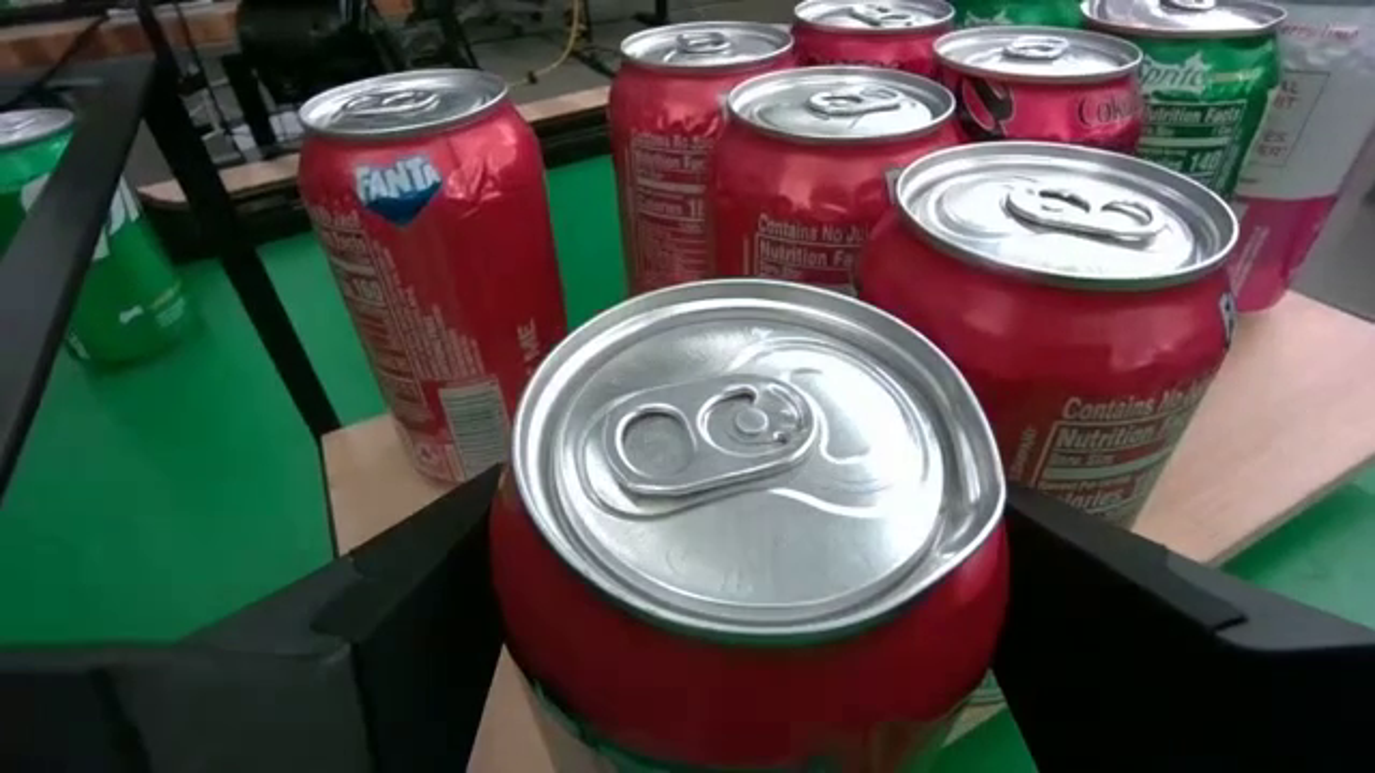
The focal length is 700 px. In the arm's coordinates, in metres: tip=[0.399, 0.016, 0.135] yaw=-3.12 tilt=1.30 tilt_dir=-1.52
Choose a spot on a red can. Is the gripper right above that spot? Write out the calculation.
Red can: pixel (750, 505)
Where the gripper would land: (750, 500)
Error right in the picture: about -0.002 m
Error up in the picture: about -0.026 m
Picture right, in the arm's axes = (cos(yaw), sin(yaw)) = (cos(-3.12), sin(-3.12)) = (-1.000, -0.022)
Picture up, in the arm's axes = (-sin(yaw), cos(yaw)) = (0.022, -1.000)
Move = error right * picture right + error up * picture up = -0.002 * (-1.000, -0.022) + (-0.026) * (0.022, -1.000) = (0.001, 0.026) m
New position = tip + move = (0.399, 0.016) + (0.001, 0.026) = (0.400, 0.042) m
Distance to move = sqrt(0.001^2 + 0.026^2) = 0.026 m
Lined up (within 0.02 m)? 0.026 >= 0.02, so no
